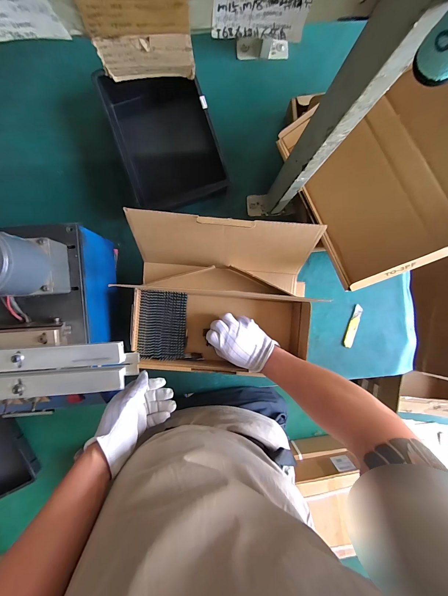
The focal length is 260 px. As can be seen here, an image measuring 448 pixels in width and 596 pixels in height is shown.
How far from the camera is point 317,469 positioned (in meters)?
1.184

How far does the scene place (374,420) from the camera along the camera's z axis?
0.325 metres

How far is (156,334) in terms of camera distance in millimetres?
533

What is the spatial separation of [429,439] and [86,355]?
184.8 cm

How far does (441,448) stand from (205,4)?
2.037 meters

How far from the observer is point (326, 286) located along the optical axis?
647 mm

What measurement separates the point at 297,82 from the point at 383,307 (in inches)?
22.48

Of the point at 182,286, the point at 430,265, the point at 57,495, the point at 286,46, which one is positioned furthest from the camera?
the point at 430,265

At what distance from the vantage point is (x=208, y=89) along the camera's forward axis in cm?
60.0

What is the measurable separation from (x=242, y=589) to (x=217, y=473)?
115 mm

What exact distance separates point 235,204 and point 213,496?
1.808 ft

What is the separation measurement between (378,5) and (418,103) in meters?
0.485

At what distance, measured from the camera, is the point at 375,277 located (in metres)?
0.434

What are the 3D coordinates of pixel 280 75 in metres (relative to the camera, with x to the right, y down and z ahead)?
(0.134, -0.525, 0.621)

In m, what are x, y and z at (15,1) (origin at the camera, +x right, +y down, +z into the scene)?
(-0.153, -0.218, 0.194)

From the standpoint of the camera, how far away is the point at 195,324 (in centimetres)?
56.5

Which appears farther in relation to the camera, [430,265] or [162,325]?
[430,265]

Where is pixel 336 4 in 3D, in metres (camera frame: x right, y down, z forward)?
(0.092, -0.241, 0.216)

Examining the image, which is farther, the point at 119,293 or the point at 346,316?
the point at 346,316

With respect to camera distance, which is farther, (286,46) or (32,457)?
(32,457)

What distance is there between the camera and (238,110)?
60.9 cm

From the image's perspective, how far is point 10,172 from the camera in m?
0.663

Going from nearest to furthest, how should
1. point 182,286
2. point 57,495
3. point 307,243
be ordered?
point 57,495
point 307,243
point 182,286
